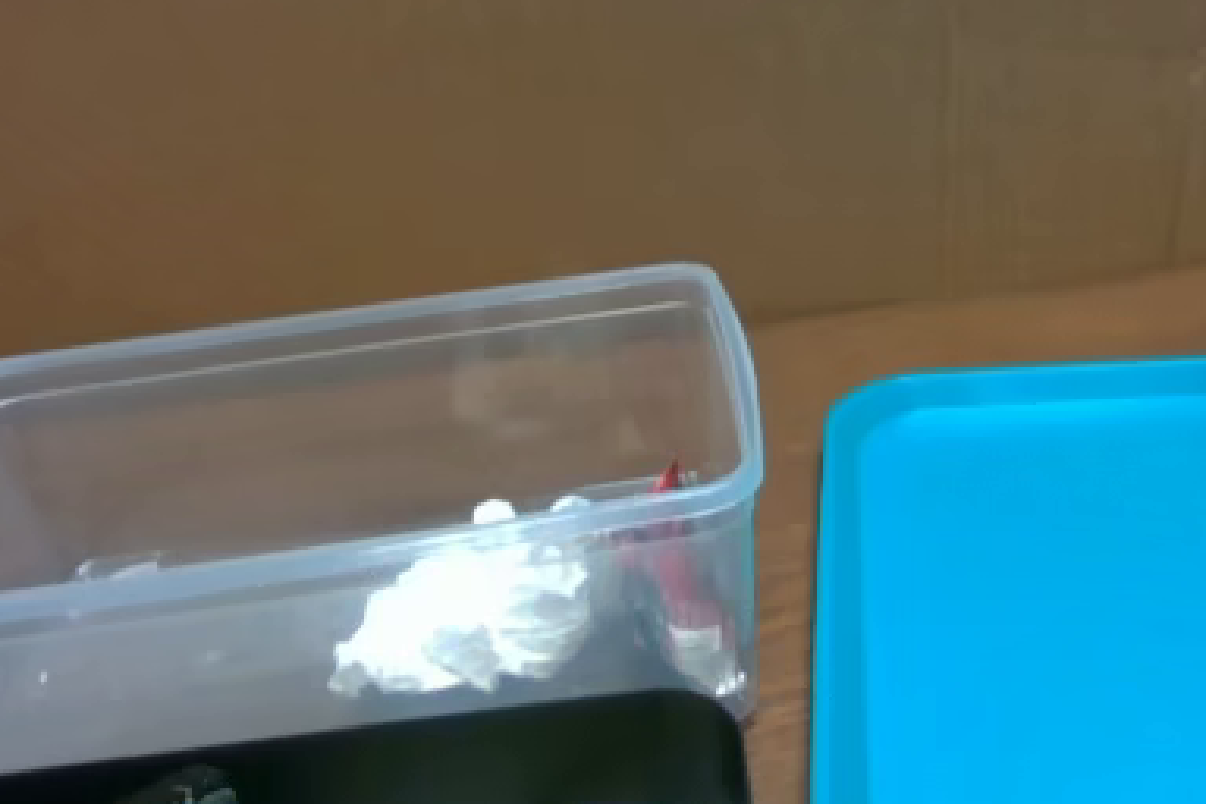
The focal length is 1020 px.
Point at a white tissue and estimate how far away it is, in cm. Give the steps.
Location: (478, 617)
Opposite edges: (364, 620), (593, 614)
Size in the image = √((593 - 364)² + (620 - 614)²) = 229 px
Real size ≈ 6.3 cm
Distance = focal length · real size / size in the image = 1020 · 6.3 / 229 = 28.1 cm
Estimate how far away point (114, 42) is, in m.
0.517
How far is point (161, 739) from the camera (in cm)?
29.8
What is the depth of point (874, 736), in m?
0.320
